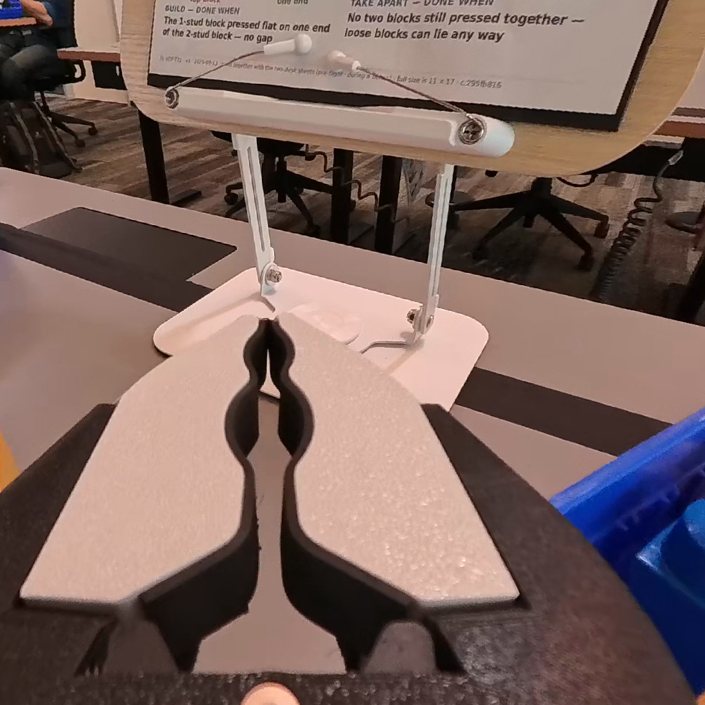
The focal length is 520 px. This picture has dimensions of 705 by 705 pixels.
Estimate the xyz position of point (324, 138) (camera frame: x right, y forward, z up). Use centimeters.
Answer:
(-2.1, 30.6, 12.5)

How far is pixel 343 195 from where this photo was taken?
6.916 feet

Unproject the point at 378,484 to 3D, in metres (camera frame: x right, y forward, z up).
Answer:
(0.003, 0.081, -0.020)

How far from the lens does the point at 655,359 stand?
0.41 meters

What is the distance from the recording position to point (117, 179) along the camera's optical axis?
3005 mm

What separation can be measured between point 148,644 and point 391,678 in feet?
0.09

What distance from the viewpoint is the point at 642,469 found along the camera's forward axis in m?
0.18

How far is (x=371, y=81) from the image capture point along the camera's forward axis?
0.925 ft

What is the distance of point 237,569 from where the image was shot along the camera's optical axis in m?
0.07

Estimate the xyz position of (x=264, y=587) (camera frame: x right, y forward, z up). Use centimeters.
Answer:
(-4.3, 23.2, -10.7)

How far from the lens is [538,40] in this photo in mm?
248

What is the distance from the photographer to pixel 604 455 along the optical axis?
0.33 m

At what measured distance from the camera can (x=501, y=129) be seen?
0.26 m
